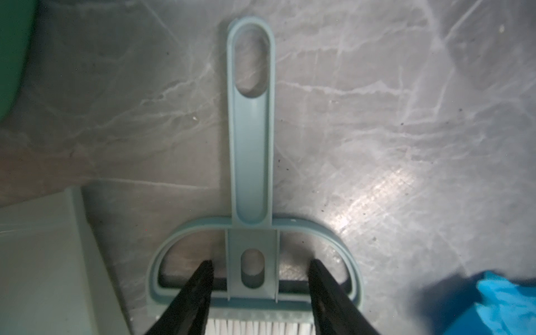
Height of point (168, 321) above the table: 3.8 centimetres
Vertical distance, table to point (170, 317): 3.7 centimetres
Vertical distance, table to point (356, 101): 0.0 centimetres
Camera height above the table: 8.6 centimetres
